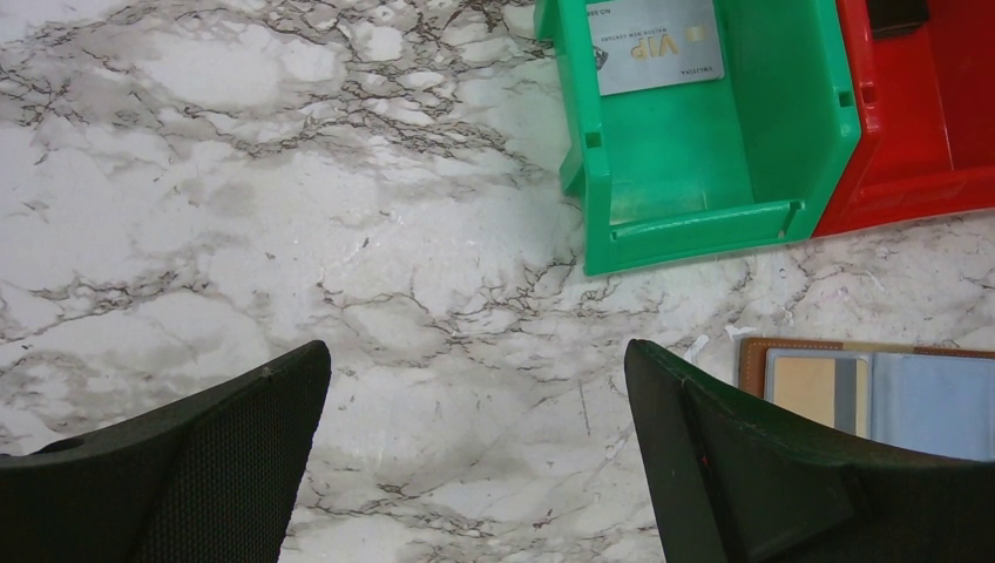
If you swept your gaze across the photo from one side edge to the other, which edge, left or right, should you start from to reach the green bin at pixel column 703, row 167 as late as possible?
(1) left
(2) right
1
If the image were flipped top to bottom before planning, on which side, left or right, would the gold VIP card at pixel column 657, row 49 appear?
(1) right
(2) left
1
